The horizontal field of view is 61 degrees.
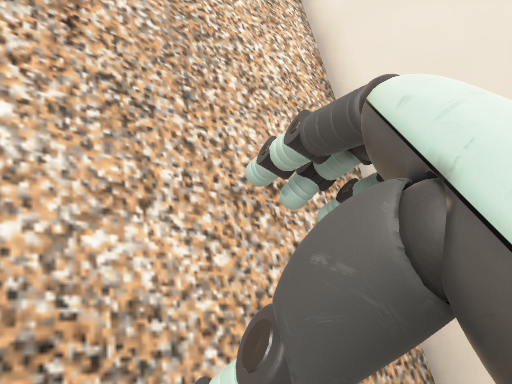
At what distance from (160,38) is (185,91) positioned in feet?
0.185

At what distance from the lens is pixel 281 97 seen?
0.465 m

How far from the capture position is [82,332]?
0.746ft

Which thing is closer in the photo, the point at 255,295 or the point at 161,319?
the point at 161,319

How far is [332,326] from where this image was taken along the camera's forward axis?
81mm

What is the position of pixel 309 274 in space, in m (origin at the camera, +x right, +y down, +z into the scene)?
(0.010, 0.016, 0.084)

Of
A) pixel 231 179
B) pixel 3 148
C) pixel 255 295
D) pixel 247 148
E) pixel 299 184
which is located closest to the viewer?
pixel 299 184

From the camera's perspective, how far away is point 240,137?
1.274ft

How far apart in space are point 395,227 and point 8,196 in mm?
226

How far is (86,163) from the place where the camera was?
27.7 centimetres

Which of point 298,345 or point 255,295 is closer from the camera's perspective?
point 298,345

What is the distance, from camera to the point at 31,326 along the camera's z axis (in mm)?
214

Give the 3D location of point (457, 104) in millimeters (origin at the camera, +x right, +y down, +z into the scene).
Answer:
(39, -17, 85)

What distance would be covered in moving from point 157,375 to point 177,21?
0.313 metres

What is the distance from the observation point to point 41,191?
0.250 metres

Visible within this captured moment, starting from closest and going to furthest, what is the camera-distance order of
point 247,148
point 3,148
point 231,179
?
point 3,148
point 231,179
point 247,148

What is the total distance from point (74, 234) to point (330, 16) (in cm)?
46.0

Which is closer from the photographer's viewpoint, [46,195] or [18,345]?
[18,345]

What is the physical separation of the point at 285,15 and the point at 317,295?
0.549 metres

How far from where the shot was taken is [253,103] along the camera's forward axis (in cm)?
42.7

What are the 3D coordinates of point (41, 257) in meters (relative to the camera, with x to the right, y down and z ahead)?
(-0.114, 0.035, 0.232)

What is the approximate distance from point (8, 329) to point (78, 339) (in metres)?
0.033

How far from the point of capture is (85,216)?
0.259m
